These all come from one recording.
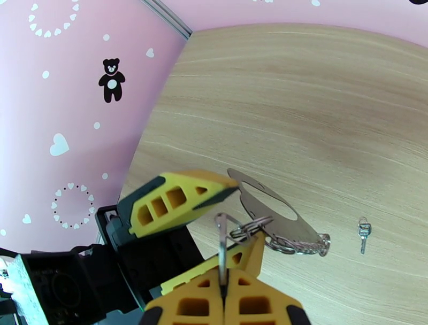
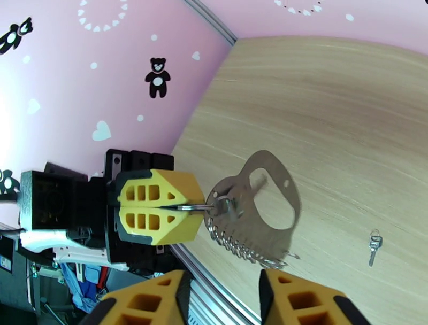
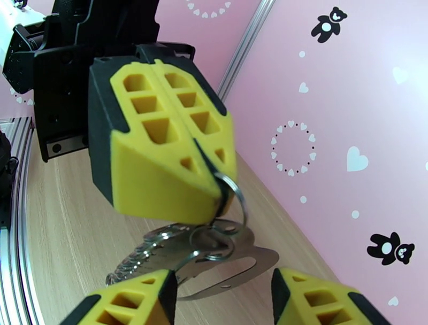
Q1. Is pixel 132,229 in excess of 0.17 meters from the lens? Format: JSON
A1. {"value": true}

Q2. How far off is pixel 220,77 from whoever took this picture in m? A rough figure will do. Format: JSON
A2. {"value_m": 0.86}

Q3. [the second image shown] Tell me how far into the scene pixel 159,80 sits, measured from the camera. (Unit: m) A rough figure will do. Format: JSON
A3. {"value_m": 0.72}

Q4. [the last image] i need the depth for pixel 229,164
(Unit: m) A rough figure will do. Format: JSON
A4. {"value_m": 0.08}

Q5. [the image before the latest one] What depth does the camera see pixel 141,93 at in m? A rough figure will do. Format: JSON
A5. {"value_m": 0.70}

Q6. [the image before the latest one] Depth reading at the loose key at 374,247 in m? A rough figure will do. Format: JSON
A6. {"value_m": 0.29}

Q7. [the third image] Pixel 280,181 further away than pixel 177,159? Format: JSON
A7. {"value": true}

